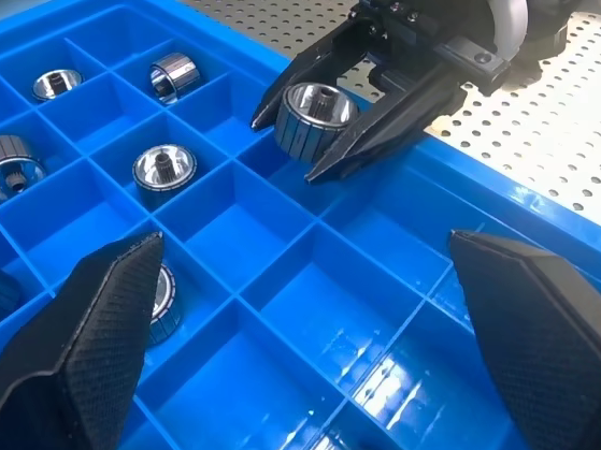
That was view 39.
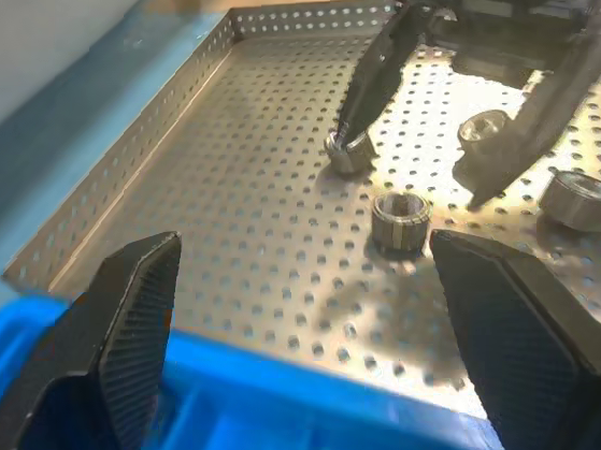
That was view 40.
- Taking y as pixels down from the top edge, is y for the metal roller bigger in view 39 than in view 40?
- No.
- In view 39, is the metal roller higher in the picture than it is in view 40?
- Yes.
